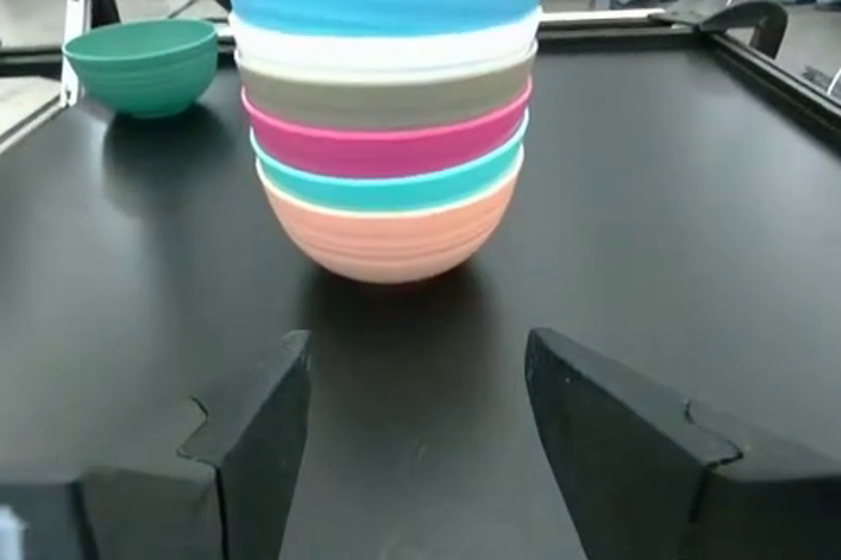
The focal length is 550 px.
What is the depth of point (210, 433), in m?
0.064
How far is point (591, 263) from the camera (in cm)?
32.4
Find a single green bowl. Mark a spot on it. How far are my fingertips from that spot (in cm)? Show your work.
Where the fingertips would meet: pixel (415, 349), depth ≈ 10.9 cm
Single green bowl: pixel (142, 61), depth ≈ 47.1 cm
Ahead = object depth - fingertip depth = 47.1 - 10.9 = 36.2 cm
Right of the fingertips ≈ -20.0 cm
Down from the fingertips ≈ -18.6 cm
Straight-line distance = √(ahead² + right² + down²) = √(36.2² + (-20.0)² + (-18.6)²) = 45.3 cm
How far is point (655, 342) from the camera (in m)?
0.273
